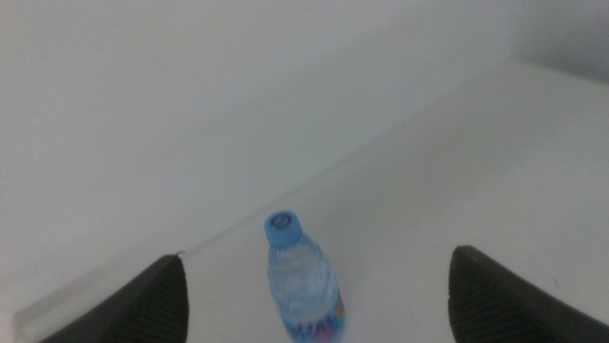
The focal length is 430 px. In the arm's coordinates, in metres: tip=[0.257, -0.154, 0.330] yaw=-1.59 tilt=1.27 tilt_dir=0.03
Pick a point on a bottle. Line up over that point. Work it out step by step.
Bottle: at (303, 285)
Going straight down, the gripper lands: below the picture
Offset right in the picture ≈ -0.044 m
Offset up in the picture ≈ 0.159 m
Picture right, in the arm's axes = (cos(yaw), sin(yaw)) = (cos(-1.59), sin(-1.59)) = (-0.019, -1.000)
Picture up, in the arm's axes = (-sin(yaw), cos(yaw)) = (1.000, -0.019)
Move = offset right × picture right + offset up × picture up = -0.044 × (-0.019, -1.000) + 0.159 × (1.000, -0.019) = (0.160, 0.041) m
New position = tip + move = (0.257, -0.154) + (0.160, 0.041) = (0.417, -0.113) m
Distance to move = √(0.160² + 0.041²) = 0.165 m
Lined up already (within 0.02 m)? 0.165 ≥ 0.02, so no
